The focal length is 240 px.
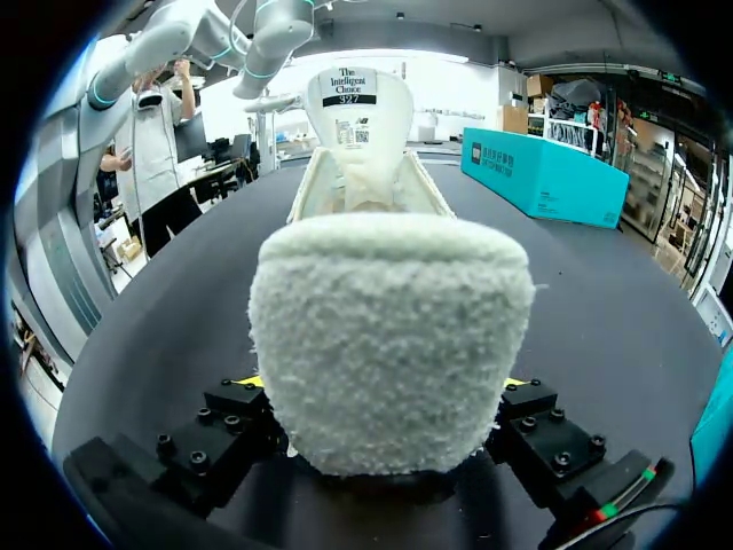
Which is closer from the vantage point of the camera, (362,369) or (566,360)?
(362,369)

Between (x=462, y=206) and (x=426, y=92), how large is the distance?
391.4cm

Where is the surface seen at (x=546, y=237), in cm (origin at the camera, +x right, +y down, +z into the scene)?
(24.2, -6.6, 29.0)

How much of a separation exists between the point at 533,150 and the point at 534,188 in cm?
6.6

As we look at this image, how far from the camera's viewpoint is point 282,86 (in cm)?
126.6

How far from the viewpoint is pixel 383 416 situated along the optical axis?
4.8 cm

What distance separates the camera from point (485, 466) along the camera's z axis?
0.086 meters

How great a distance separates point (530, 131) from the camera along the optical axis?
3096 millimetres

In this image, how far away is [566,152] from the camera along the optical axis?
0.268 metres

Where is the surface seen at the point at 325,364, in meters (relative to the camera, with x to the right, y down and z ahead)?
(-0.012, 0.017, 0.047)

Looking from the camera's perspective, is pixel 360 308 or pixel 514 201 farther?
pixel 514 201

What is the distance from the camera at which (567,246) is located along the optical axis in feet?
0.885

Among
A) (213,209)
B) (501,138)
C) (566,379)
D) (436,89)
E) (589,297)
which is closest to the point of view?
(566,379)

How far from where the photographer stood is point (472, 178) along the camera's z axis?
0.561 metres

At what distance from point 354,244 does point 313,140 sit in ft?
14.368

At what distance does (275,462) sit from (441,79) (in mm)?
4466

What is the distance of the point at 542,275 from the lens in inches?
8.48

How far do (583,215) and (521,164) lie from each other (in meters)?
0.170

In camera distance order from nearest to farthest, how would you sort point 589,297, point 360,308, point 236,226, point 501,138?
point 360,308
point 589,297
point 236,226
point 501,138

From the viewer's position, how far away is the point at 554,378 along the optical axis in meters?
0.122

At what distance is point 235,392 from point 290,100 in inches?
76.49

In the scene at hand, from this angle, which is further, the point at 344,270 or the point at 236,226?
the point at 236,226

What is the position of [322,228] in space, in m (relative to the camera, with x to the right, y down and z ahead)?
(-0.012, -0.011, 0.047)
